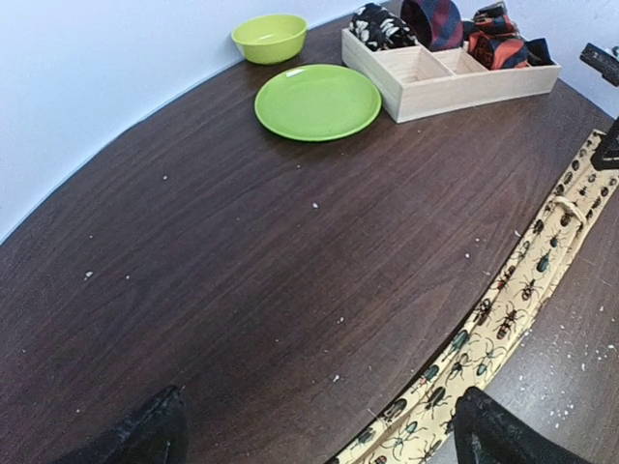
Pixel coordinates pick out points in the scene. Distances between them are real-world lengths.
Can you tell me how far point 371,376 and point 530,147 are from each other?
1.109 feet

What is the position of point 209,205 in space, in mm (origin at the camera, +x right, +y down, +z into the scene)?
(-111, -37, 319)

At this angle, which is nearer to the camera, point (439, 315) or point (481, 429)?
point (481, 429)

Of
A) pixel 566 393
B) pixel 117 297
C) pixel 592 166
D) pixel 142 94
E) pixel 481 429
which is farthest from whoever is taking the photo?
pixel 142 94

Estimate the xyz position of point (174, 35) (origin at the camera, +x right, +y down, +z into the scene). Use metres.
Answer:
(-0.202, -0.291, 0.365)

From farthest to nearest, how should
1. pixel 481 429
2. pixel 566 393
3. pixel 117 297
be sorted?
1. pixel 117 297
2. pixel 566 393
3. pixel 481 429

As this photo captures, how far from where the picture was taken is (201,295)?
27.4 centimetres

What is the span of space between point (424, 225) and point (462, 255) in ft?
0.153

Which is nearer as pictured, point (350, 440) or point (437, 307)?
point (350, 440)

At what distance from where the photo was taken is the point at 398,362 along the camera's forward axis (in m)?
0.240

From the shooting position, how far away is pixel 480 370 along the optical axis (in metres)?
0.224

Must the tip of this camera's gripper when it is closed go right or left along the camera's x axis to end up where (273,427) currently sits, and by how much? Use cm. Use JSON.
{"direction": "left", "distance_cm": 3.5}

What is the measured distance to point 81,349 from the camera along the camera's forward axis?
0.250m

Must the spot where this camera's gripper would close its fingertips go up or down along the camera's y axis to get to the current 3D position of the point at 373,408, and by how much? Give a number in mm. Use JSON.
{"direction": "down", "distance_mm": 74}

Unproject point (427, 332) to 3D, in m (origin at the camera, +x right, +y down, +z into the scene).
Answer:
(0.090, 0.074, 0.250)

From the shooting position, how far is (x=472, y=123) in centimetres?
36.3

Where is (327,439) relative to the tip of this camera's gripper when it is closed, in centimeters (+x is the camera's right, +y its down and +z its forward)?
(0.6, 9.6, 12.2)

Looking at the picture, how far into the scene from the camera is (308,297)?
0.270 meters

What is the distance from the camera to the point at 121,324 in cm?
26.3

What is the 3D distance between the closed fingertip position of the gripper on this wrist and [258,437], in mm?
164

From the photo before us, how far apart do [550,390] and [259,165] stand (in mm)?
363

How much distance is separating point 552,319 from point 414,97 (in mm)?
276

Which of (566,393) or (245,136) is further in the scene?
(245,136)

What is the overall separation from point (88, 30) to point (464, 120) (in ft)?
1.613

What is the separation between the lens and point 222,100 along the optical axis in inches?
15.83

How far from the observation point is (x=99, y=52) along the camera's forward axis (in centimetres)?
30.6

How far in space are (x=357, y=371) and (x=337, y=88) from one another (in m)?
0.331
